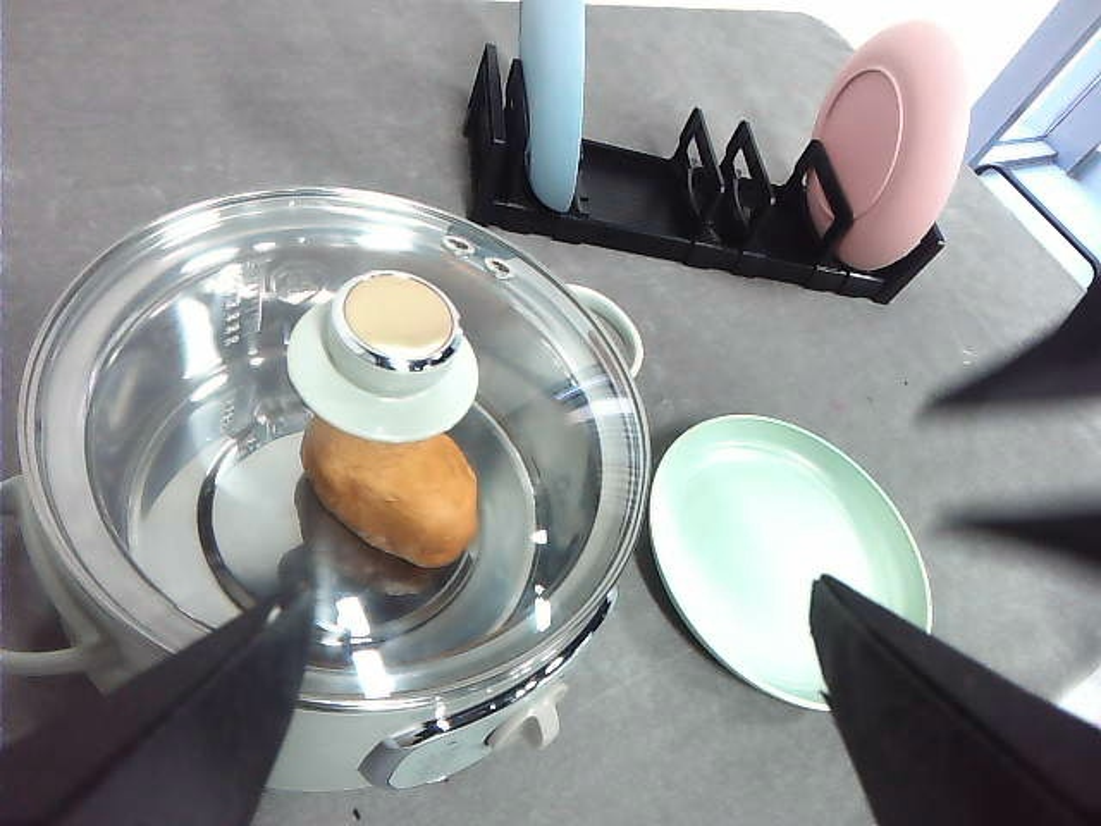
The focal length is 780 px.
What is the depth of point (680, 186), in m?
0.718
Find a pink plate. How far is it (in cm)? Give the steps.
Location: (891, 116)
Endpoints: (876, 35), (916, 245)
Apparent size = √((916 − 876)² + (245 − 35)²) = 214 px
Physical size ≈ 17.6 cm
Distance = focal length × physical size ÷ apparent size = 780 × 17.6 ÷ 214 = 64.1 cm
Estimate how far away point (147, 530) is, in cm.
35.7
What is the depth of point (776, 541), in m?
0.541
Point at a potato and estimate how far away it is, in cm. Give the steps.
Location: (406, 498)
Endpoints: (312, 485), (475, 507)
Apparent size = √((475 − 312)² + (507 − 485)²) = 164 px
Physical size ≈ 7.7 cm
Distance = focal length × physical size ÷ apparent size = 780 × 7.7 ÷ 164 = 36.6 cm
